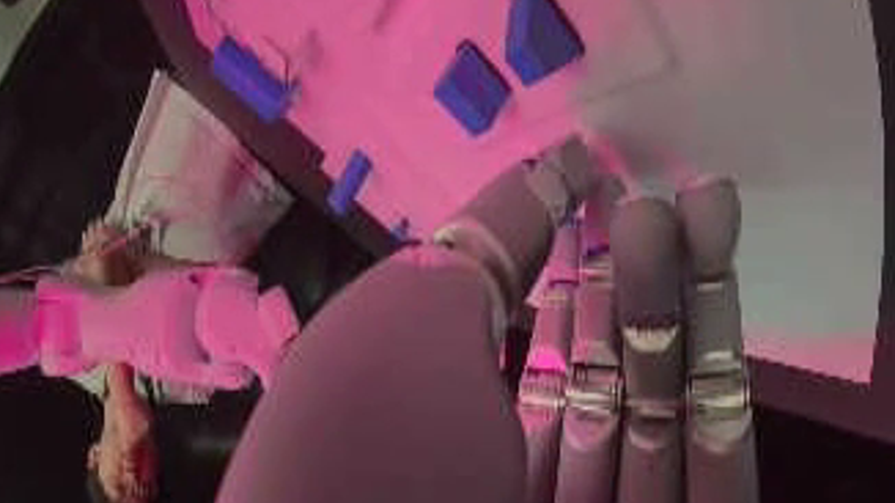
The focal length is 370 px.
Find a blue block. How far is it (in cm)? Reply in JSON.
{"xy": [539, 37], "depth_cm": 8.5}
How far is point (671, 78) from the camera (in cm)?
8.9
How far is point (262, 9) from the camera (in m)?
0.149
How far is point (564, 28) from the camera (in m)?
0.089
